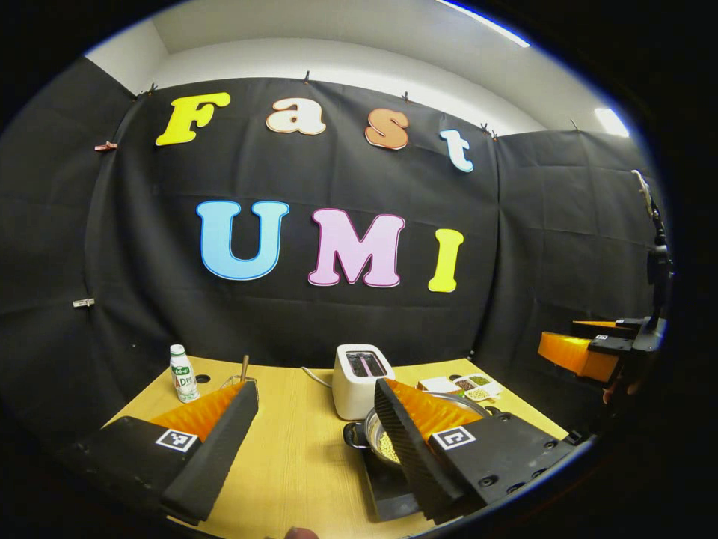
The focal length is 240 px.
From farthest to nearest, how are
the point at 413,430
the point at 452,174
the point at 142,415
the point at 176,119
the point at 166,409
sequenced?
1. the point at 452,174
2. the point at 176,119
3. the point at 166,409
4. the point at 142,415
5. the point at 413,430

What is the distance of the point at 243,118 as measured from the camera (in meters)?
0.692

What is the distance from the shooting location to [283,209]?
2.597ft

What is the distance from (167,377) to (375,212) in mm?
982

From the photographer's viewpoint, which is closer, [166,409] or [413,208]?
[166,409]

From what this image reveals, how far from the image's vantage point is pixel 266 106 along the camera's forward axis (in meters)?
0.712

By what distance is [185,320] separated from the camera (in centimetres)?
70.9

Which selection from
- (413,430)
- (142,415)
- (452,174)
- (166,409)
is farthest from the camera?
(452,174)

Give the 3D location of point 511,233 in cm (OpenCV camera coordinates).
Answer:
(78.9, -20.4, 103.7)

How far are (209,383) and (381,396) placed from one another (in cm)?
70.5

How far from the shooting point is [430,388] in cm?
60.9

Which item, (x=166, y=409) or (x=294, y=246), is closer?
(x=166, y=409)

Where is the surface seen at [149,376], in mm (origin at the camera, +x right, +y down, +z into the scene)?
(-858, 520, 629)

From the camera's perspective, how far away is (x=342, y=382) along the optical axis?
518 millimetres

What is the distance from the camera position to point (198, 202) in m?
0.690

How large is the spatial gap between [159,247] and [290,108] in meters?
0.804

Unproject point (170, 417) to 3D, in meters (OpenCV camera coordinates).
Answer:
(-0.084, 0.080, 0.066)

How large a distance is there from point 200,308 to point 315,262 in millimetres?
467

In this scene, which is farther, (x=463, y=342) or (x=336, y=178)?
(x=463, y=342)

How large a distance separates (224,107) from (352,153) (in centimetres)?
59.0

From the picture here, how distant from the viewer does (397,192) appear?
907mm

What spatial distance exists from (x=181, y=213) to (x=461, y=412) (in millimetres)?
944

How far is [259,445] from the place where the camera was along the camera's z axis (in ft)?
1.210
